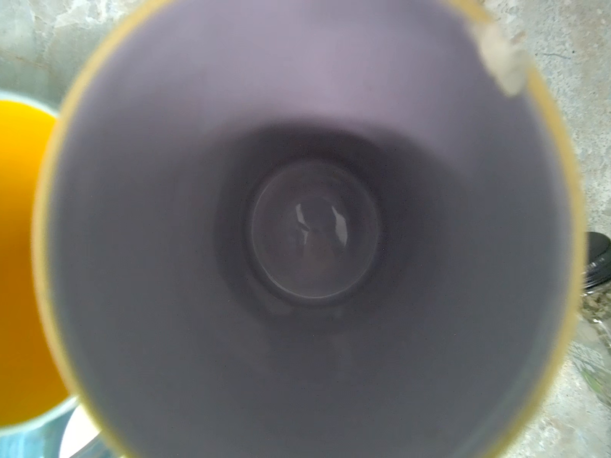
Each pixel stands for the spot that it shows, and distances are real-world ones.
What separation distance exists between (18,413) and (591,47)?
342 millimetres

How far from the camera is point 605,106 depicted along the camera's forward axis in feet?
0.567

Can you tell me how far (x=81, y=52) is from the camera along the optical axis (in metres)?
0.185

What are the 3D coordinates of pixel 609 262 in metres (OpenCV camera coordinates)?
(0.165, 0.017, 0.135)

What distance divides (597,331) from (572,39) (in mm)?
183

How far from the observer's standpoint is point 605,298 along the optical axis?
5.30 inches

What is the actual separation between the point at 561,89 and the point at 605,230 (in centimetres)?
9.7

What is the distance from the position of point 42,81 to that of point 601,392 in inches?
16.84

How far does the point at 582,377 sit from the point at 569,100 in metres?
0.181

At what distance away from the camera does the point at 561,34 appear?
17.4 centimetres

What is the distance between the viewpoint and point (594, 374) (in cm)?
15.8

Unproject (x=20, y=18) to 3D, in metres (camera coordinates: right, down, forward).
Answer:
(-0.202, -0.140, 0.187)

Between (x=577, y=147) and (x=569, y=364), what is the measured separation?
0.142m

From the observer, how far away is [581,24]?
173 mm

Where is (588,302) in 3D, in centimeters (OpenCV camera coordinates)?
(15.7, 3.8, 13.9)

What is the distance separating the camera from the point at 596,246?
143 mm

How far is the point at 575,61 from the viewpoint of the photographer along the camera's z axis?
0.174 m

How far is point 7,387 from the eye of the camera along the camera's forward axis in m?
0.081
